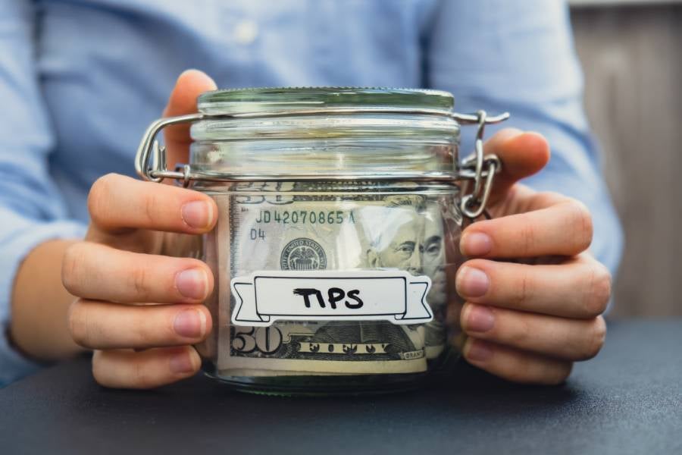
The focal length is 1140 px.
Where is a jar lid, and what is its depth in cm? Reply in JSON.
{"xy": [322, 98], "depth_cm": 39.8}
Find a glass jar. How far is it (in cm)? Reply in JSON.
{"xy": [330, 233], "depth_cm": 39.2}
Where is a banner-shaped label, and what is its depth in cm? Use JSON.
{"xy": [331, 297], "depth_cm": 38.5}
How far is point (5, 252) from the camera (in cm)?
56.2
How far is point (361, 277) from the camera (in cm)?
38.7
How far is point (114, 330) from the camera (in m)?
0.424
